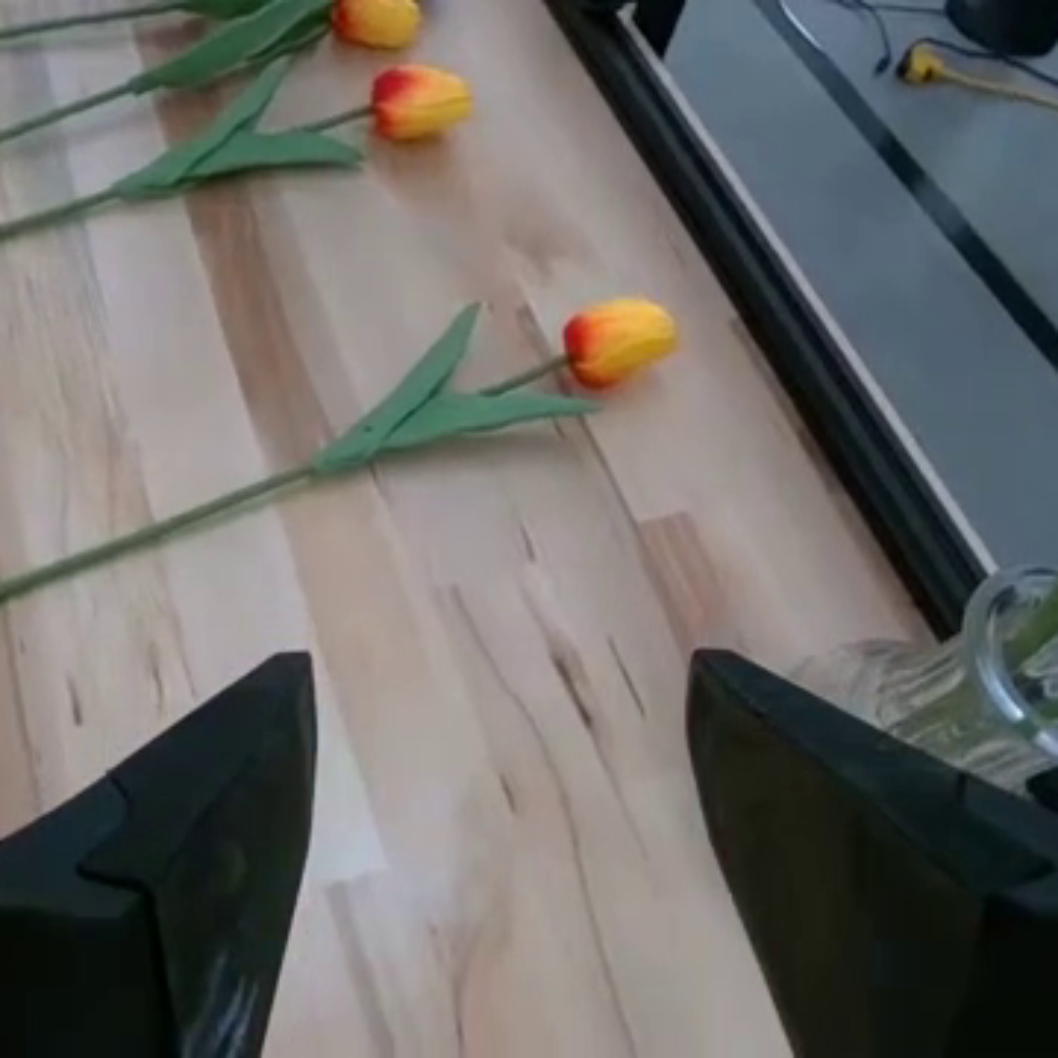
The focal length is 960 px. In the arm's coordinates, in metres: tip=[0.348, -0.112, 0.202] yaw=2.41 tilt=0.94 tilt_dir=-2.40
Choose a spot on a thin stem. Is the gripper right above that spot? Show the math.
Thin stem: at (66, 113)
Where the gripper would land: (359, 971)
Error right in the image ≈ -0.147 m
Error up in the image ≈ 0.353 m
Image right, in the arm's axes = (cos(yaw), sin(yaw)) = (cos(2.41), sin(2.41)) = (-0.744, 0.668)
Image up, in the arm's axes = (-sin(yaw), cos(yaw)) = (-0.668, -0.744)
Move = error right × image right + error up × image up = -0.147 × (-0.744, 0.668) + 0.353 × (-0.668, -0.744) = (-0.126, -0.361) m
New position = tip + move = (0.348, -0.112) + (-0.126, -0.361) = (0.222, -0.473) m
Length of the move = √((-0.126)² + (-0.361)²) = 0.382 m
Lined up (within 0.02 m)? 0.382 ≥ 0.02, so no
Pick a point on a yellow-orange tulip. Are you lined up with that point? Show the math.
Yellow-orange tulip: at (621, 336)
Where the gripper would land: (359, 971)
Error right in the image ≈ 0.093 m
Error up in the image ≈ 0.227 m
Image right, in the arm's axes = (cos(yaw), sin(yaw)) = (cos(2.41), sin(2.41)) = (-0.744, 0.668)
Image up, in the arm's axes = (-sin(yaw), cos(yaw)) = (-0.668, -0.744)
Move = error right × image right + error up × image up = 0.093 × (-0.744, 0.668) + 0.227 × (-0.668, -0.744) = (-0.221, -0.107) m
New position = tip + move = (0.348, -0.112) + (-0.221, -0.107) = (0.127, -0.219) m
Length of the move = √((-0.221)² + (-0.107)²) = 0.246 m
Lined up (within 0.02 m)? 0.246 ≥ 0.02, so no
